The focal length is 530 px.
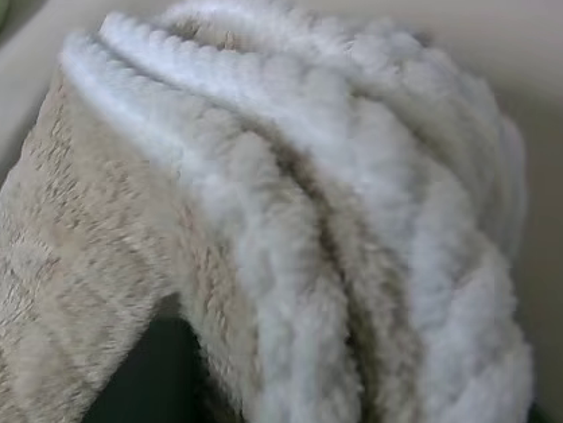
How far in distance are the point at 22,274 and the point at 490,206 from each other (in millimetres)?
102

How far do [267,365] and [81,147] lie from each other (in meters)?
0.08

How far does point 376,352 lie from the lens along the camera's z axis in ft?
0.20

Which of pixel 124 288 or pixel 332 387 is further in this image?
pixel 124 288

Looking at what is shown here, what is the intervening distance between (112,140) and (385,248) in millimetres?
67

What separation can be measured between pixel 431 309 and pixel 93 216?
75 millimetres

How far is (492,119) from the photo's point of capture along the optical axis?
77 millimetres

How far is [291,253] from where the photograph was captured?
62mm

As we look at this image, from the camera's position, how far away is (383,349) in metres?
0.06

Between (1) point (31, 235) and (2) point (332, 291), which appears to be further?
(1) point (31, 235)

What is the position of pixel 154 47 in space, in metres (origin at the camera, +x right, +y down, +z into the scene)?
(-0.026, -0.033, 0.109)

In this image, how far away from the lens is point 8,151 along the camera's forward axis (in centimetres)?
25.3

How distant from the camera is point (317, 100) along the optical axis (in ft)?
0.24

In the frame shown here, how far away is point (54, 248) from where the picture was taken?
0.12m

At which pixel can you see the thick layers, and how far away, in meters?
(318, 194), 0.067 meters

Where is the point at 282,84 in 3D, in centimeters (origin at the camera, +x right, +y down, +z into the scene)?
(0.0, -1.8, 7.9)

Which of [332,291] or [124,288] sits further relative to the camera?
[124,288]

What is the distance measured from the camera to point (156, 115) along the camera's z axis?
0.09 meters
